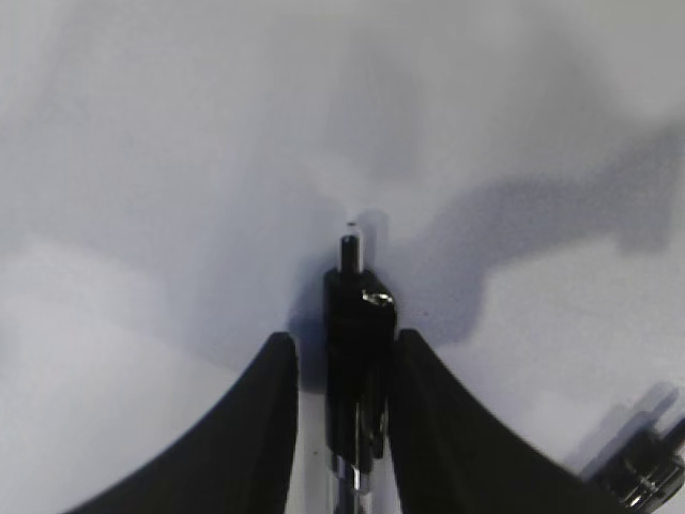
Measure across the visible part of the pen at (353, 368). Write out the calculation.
Real size: about 1.3 cm
Opposite edges: (328, 368), (384, 368)
Apparent size = 384 - 328 = 56 px
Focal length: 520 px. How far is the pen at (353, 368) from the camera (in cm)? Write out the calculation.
Distance from the camera = focal length * real size / apparent size = 520 * 1.3 / 56 = 12.1 cm
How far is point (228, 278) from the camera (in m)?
0.120
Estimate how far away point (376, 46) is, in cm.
10.3
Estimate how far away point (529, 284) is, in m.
0.119
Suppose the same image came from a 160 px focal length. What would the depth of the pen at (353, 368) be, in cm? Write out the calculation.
Distance from the camera = focal length * real size / apparent size = 160 * 1.3 / 56 = 3.7 cm
